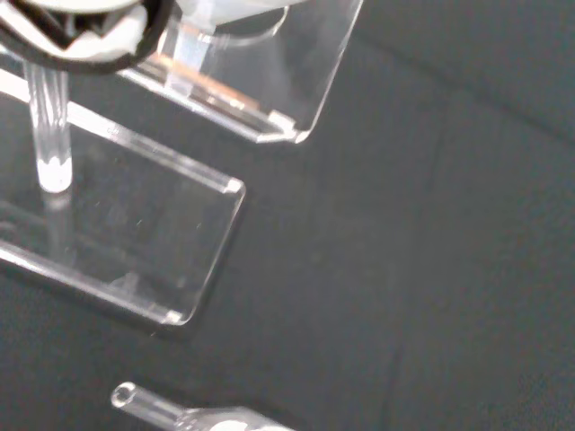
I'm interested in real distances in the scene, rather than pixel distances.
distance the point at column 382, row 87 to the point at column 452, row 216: 11.9 centimeters
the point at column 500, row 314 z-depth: 39.6 centimeters
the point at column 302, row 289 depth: 34.9 centimeters
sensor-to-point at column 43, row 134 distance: 26.8 centimeters
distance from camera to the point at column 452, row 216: 41.6 centimeters
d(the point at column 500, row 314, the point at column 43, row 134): 31.9 centimeters
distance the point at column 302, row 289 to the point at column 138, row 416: 12.0 centimeters
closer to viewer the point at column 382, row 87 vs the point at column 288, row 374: The point at column 288, row 374
